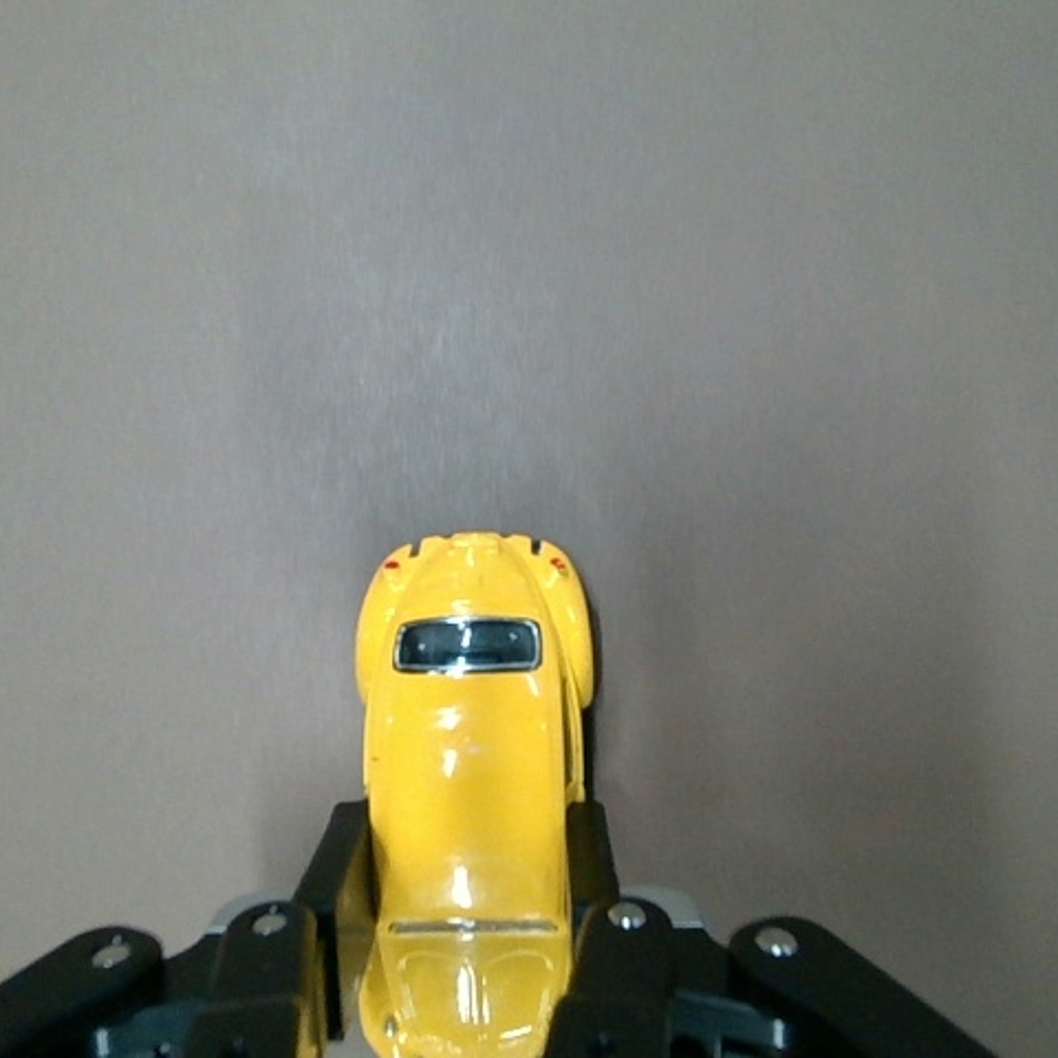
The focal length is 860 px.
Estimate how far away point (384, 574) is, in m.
0.161
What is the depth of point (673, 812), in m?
0.181
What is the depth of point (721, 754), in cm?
18.1
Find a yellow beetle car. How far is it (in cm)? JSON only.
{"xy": [474, 677], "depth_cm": 15.0}
